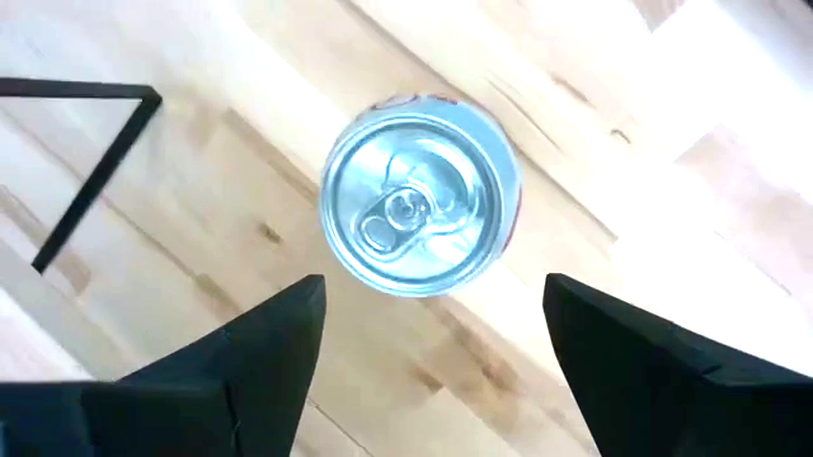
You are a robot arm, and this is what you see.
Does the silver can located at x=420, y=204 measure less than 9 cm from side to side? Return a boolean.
True
